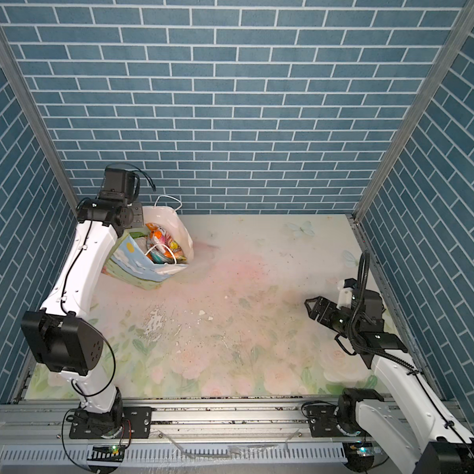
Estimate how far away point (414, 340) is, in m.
0.945
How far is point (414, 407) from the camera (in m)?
0.472
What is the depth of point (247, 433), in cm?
74.3
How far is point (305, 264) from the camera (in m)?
1.089
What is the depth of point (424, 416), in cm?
45.2
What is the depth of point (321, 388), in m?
0.808
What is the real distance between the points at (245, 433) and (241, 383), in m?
0.120
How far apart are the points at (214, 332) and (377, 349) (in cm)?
47.2
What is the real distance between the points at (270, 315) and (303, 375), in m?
0.198
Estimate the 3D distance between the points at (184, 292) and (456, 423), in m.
0.743
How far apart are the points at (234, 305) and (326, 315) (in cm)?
31.0
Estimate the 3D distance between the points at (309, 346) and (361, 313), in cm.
28.8
